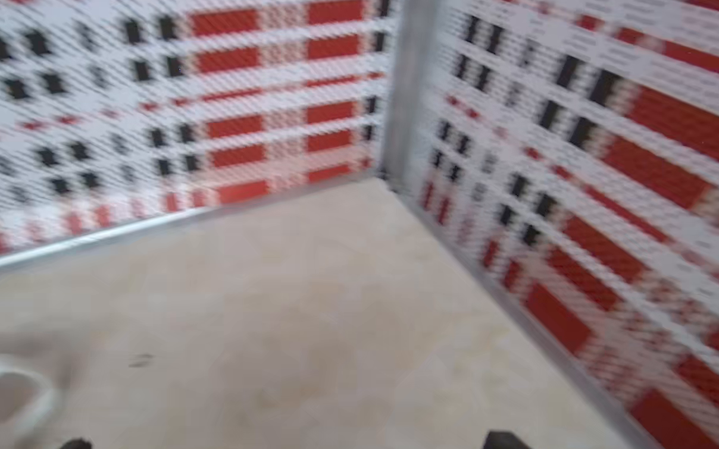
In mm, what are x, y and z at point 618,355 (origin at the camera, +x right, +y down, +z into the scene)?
(207, 102, 370)

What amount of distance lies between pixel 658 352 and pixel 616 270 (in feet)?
0.20

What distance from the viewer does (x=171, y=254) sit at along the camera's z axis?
1.224 feet

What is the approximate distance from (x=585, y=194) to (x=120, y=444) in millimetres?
395

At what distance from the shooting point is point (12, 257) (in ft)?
1.17

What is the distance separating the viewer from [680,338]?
328 mm

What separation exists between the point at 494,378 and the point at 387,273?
0.12 metres

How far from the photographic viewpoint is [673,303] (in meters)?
0.33

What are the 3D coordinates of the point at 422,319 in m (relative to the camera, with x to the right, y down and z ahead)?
(0.050, 0.077, 0.355)

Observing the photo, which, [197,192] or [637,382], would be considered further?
[197,192]

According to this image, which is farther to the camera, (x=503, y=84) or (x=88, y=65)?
(x=503, y=84)

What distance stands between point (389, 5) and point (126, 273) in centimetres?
37.3

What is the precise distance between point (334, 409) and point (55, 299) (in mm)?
263

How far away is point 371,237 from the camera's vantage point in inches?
16.70

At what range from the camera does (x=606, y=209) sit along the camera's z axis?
352mm

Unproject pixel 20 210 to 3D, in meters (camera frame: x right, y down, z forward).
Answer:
(-0.365, -0.015, 0.373)

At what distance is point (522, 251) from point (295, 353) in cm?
24.9

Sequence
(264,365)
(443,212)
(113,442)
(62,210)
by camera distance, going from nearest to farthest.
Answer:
(113,442) → (264,365) → (62,210) → (443,212)

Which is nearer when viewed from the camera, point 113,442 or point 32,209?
point 113,442

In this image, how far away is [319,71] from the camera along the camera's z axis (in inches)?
17.75

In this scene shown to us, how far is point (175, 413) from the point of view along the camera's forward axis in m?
0.26

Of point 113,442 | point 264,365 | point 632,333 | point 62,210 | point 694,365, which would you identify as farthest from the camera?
point 62,210

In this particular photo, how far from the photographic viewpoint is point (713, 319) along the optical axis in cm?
30.9
